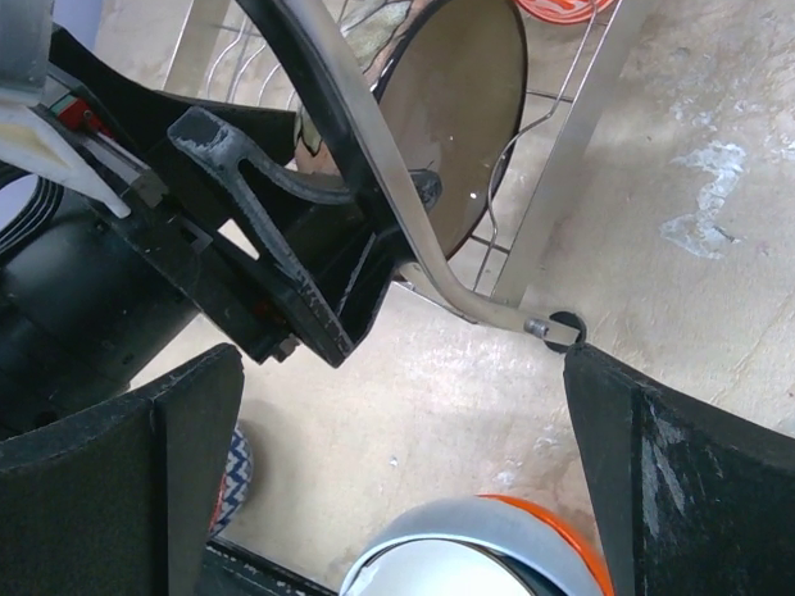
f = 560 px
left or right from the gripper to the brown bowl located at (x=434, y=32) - right
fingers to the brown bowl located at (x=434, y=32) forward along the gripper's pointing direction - 12.4cm
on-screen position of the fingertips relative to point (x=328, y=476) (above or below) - above
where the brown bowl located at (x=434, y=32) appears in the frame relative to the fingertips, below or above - above
